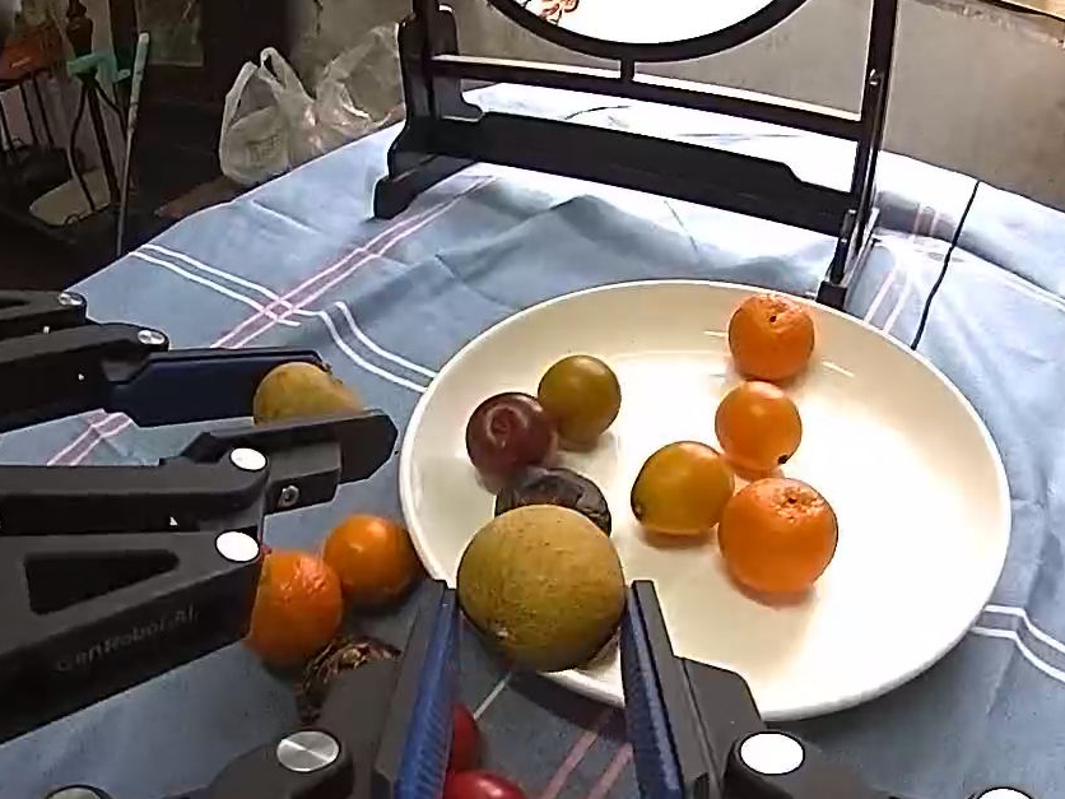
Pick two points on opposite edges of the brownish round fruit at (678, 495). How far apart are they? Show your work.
Physical size ≈ 3.8 cm
Edges: (663, 535), (700, 444)
Size in pixels = √((700 - 663)² + (535 - 444)²) = 98 px
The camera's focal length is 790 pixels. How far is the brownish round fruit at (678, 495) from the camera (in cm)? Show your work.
Distance = focal length × physical size / size in pixels = 790 × 3.8 / 98 = 30.6 cm
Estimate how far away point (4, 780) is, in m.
0.216
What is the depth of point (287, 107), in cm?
125.3
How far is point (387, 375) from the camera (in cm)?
41.5
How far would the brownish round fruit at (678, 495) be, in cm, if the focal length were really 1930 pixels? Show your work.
Distance = focal length × physical size / size in pixels = 1930 × 3.8 / 98 = 74.8 cm
